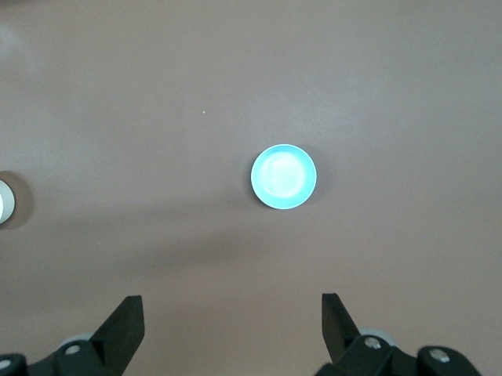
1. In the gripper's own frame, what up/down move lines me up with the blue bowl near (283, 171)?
4.4 centimeters up.
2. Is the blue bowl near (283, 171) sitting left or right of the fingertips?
Right.
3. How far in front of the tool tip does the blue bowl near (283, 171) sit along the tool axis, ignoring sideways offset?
42.7 centimeters.
